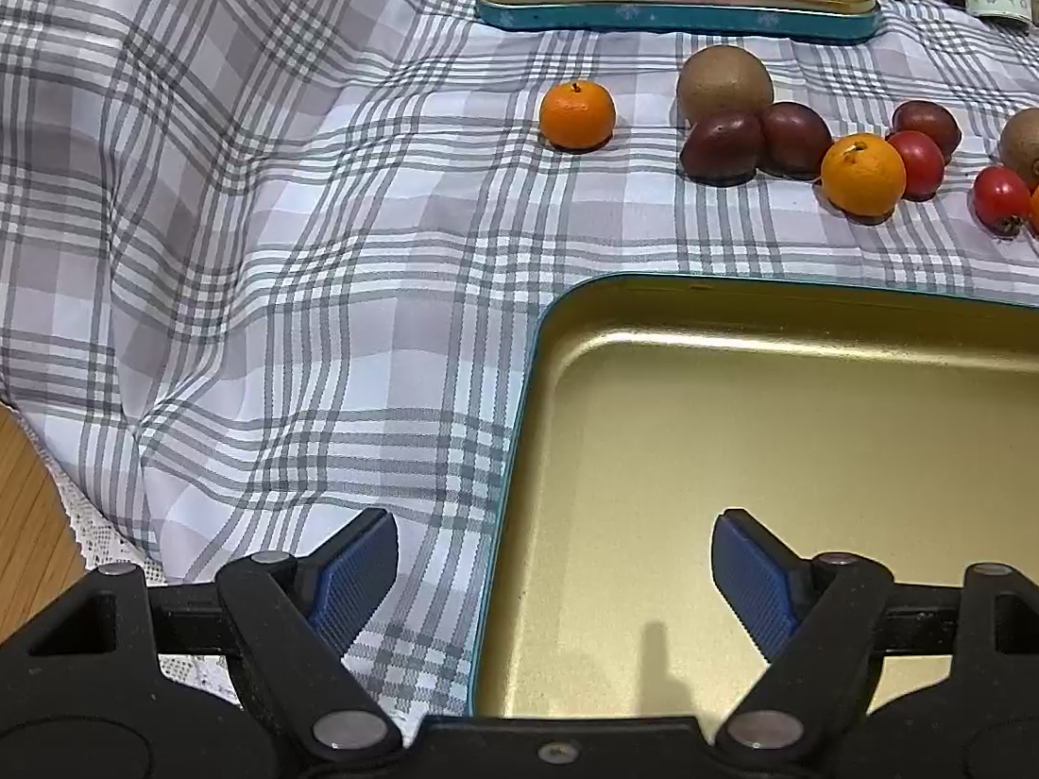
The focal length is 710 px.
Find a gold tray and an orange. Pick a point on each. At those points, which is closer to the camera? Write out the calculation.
Gold tray: at (924, 434), depth ≈ 27.1 cm
Orange: at (578, 114), depth ≈ 35.7 cm
Comparison: 27.1 < 35.7
Closer to the camera: gold tray
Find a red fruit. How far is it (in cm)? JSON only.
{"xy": [924, 161], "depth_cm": 32.5}
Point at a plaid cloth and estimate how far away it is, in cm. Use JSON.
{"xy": [221, 183], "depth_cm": 39.4}
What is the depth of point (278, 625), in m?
0.078
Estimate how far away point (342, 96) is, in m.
0.431
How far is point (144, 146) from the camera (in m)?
0.310
